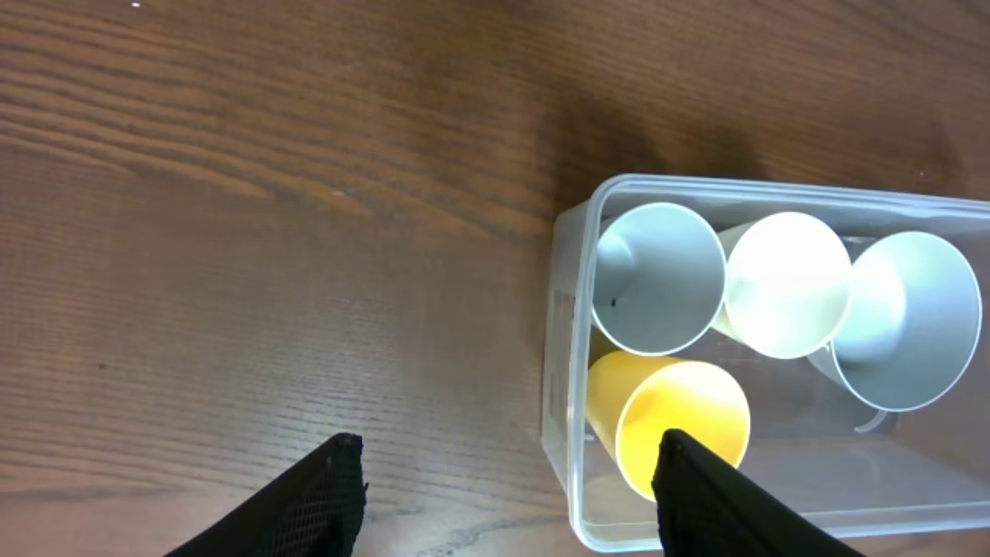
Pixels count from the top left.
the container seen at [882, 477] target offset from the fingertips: 28 cm right, then 22 cm down, then 19 cm forward
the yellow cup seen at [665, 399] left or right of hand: Right
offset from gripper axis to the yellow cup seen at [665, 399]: 11 cm right, then 14 cm down
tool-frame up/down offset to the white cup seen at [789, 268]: 5 cm down
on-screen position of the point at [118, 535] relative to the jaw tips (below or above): Below
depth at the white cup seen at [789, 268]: 28 cm
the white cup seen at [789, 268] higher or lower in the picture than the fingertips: Higher
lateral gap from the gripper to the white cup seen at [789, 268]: 16 cm right
